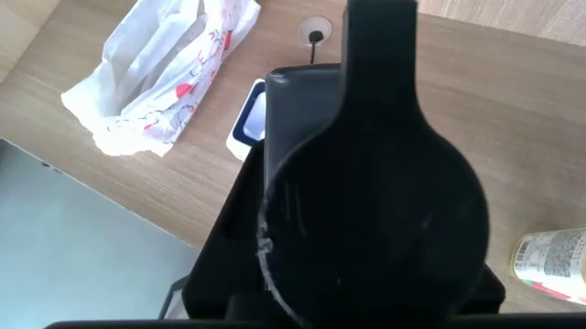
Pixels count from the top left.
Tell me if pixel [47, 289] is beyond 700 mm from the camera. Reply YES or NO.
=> YES
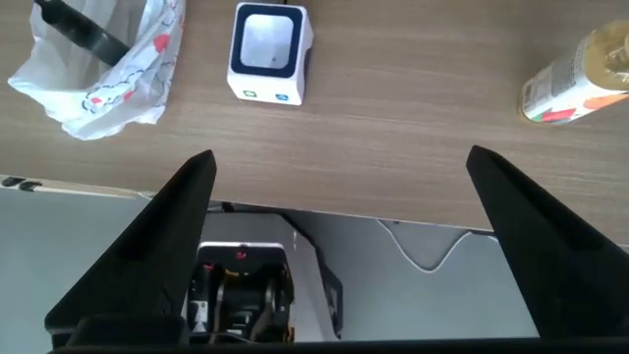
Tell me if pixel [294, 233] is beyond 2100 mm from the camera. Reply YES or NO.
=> NO
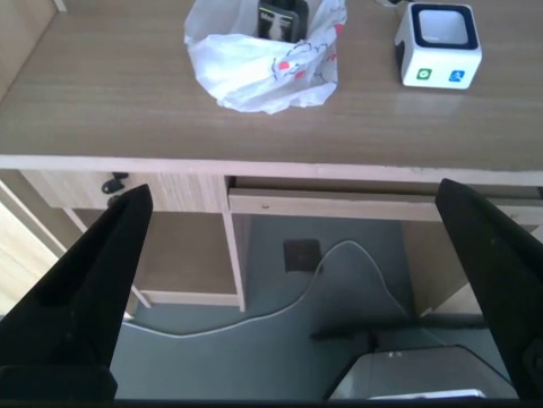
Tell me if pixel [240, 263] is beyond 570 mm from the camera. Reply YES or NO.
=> YES
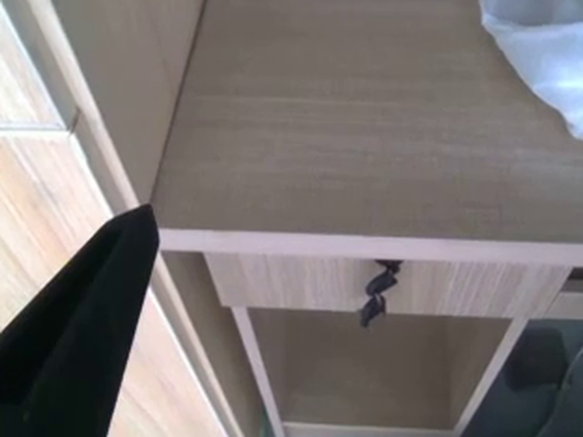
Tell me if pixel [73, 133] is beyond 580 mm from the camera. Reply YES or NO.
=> NO
